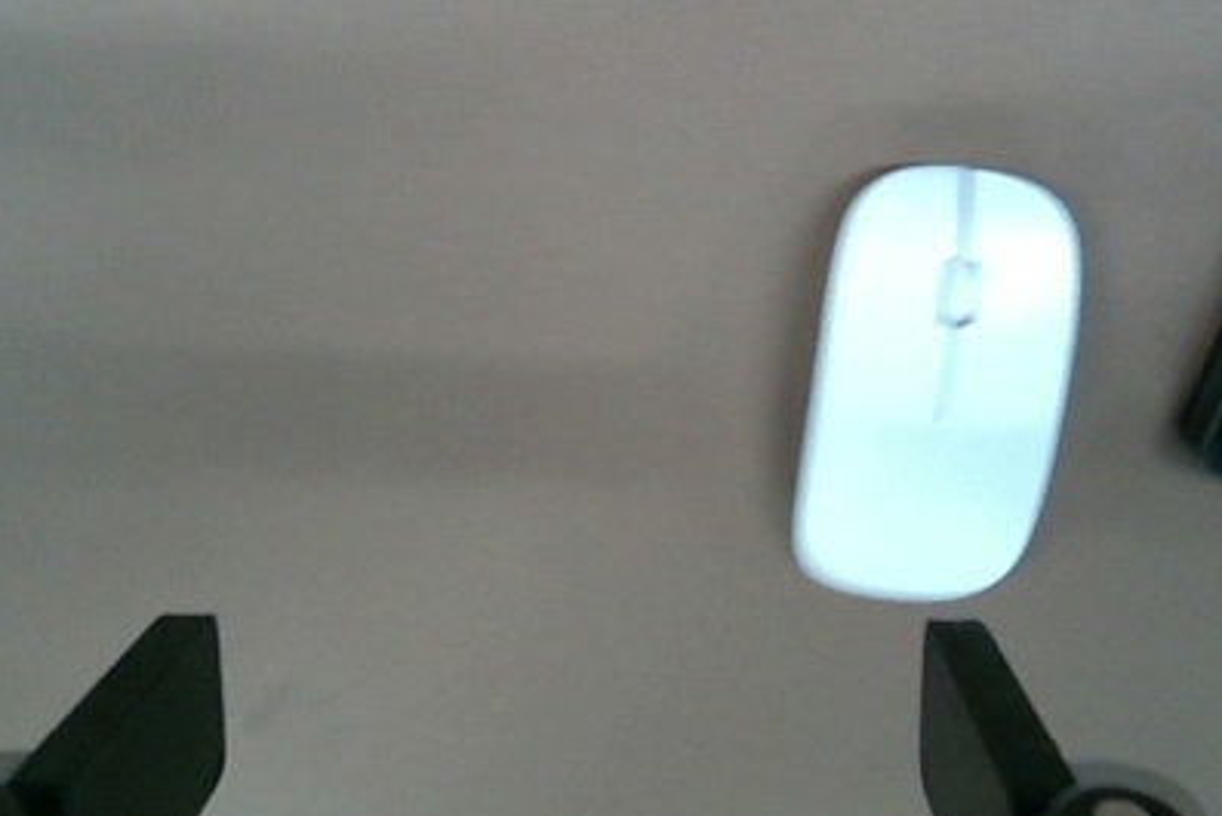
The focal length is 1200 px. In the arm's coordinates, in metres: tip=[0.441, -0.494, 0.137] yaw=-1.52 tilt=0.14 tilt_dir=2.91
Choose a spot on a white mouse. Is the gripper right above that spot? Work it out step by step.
White mouse: pixel (955, 275)
Spot straight below the gripper: (628, 357)
Offset right in the picture ~ 0.076 m
Offset up in the picture ~ 0.026 m
Picture right, in the arm's axes = (cos(yaw), sin(yaw)) = (cos(-1.52), sin(-1.52)) = (0.051, -0.999)
Picture up, in the arm's axes = (-sin(yaw), cos(yaw)) = (0.999, 0.051)
Move = offset right * picture right + offset up * picture up = 0.076 * (0.051, -0.999) + 0.026 * (0.999, 0.051) = (0.030, -0.075) m
Goal = tip + move = (0.441, -0.494) + (0.030, -0.075) = (0.471, -0.569) m
Distance to move = sqrt(0.030**2 + (-0.075)**2) = 0.081 m
Lined up (within 0.02 m)? 0.081 >= 0.02, so no
